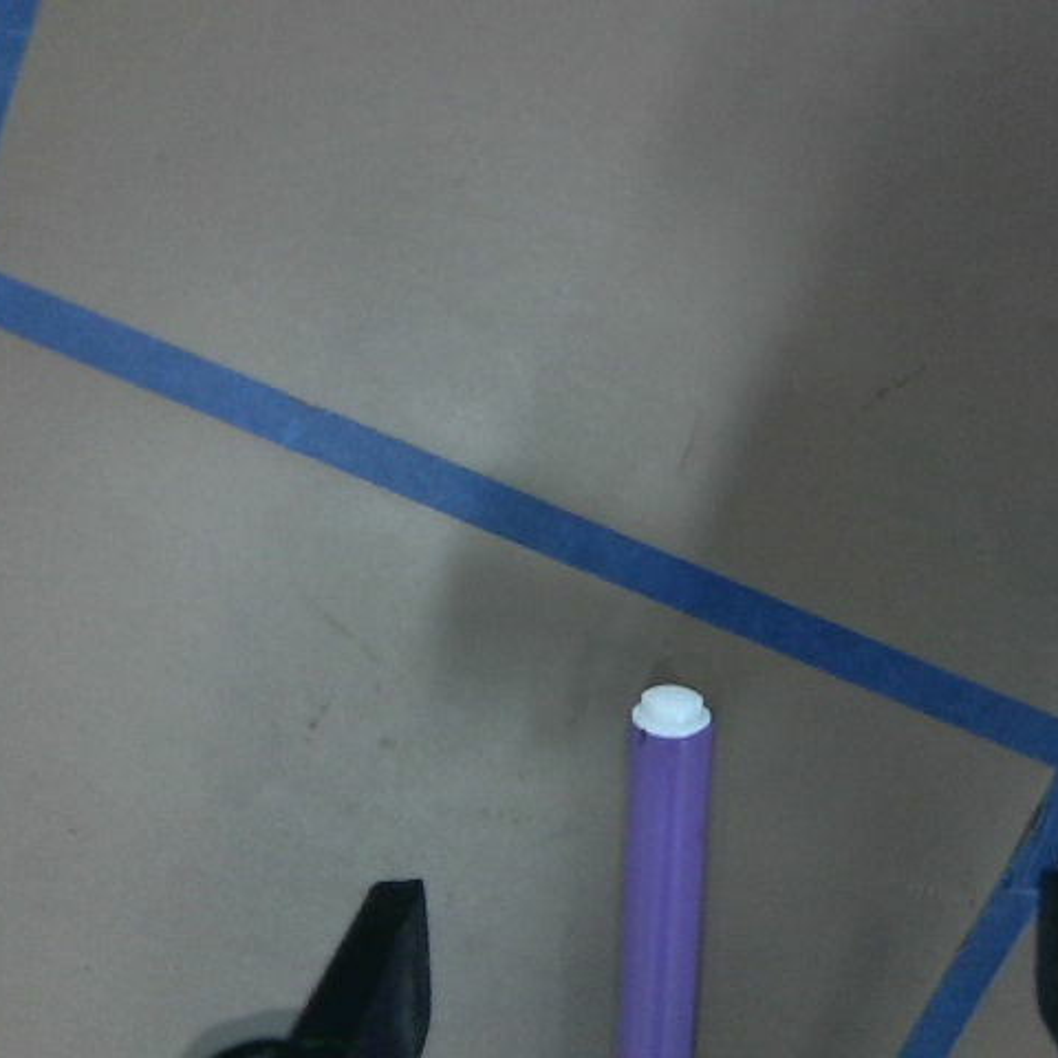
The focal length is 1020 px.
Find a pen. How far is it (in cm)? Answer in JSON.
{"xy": [664, 884], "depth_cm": 20.5}
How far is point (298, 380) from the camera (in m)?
0.195
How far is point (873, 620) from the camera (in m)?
0.203
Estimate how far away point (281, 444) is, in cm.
19.8
